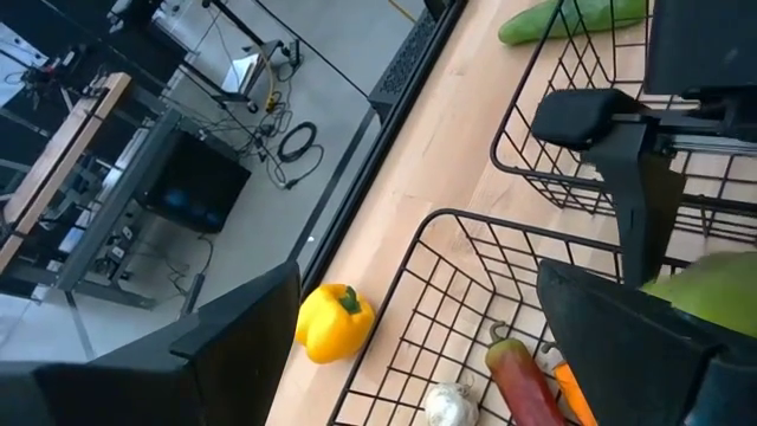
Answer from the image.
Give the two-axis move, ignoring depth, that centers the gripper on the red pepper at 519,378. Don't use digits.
four inches right and seven inches down
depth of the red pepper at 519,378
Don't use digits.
twelve inches
